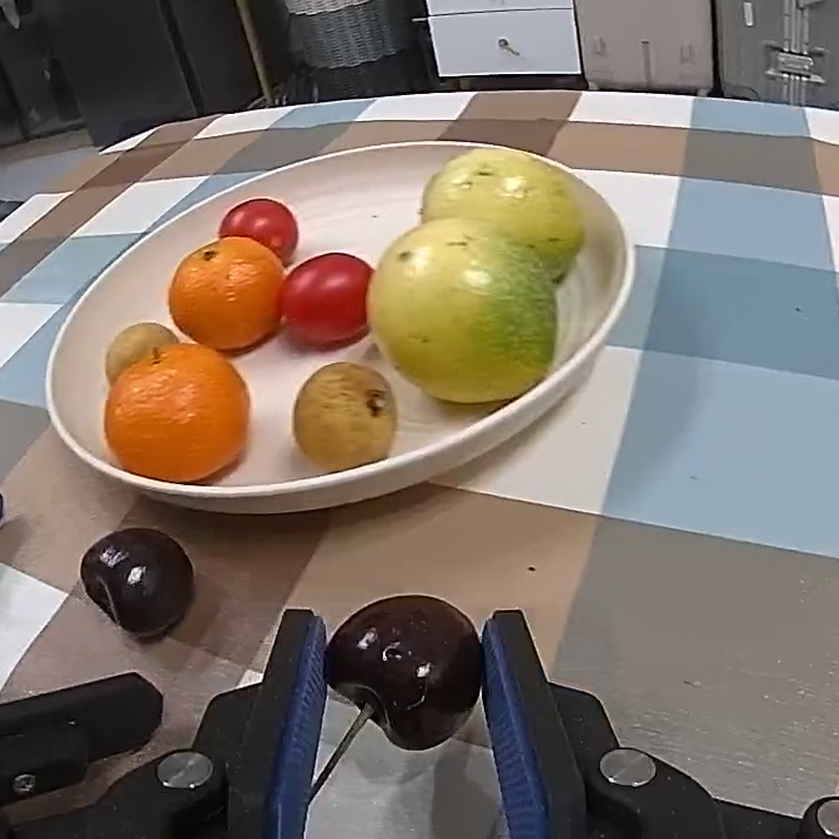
To avoid crossing, the arm entering from the image's left edge should take which object, the red tomato at 323,292 or the green-yellow fruit at 461,302? -> The red tomato
If a pointer landed on the green-yellow fruit at 461,302 when it was meant for the red tomato at 323,292, which direction would correct it, left or right? -> Left
